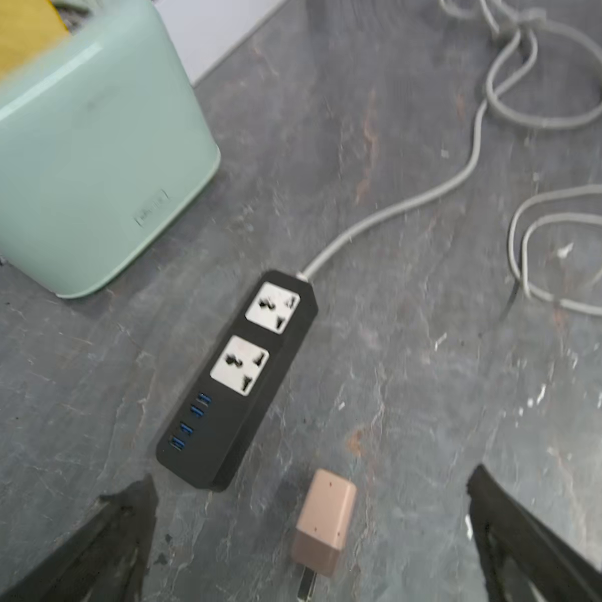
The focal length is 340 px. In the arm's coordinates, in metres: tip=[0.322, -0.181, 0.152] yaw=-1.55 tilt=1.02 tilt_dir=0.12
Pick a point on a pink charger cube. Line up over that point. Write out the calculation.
Pink charger cube: at (325, 521)
Spot straight below the gripper: (341, 506)
Gap right in the picture ≈ -0.009 m
Gap up in the picture ≈ -0.007 m
Picture right, in the arm's axes = (cos(yaw), sin(yaw)) = (cos(-1.55), sin(-1.55)) = (0.021, -1.000)
Picture up, in the arm's axes = (-sin(yaw), cos(yaw)) = (1.000, 0.021)
Move = gap right × picture right + gap up × picture up = -0.009 × (0.021, -1.000) + (-0.007) × (1.000, 0.021) = (-0.007, 0.009) m
Target = tip + move = (0.322, -0.181) + (-0.007, 0.009) = (0.315, -0.172) m
Length of the move = √((-0.007)² + 0.009²) = 0.011 m
Lined up before moving (within 0.02 m)? 0.011 < 0.02, so yes
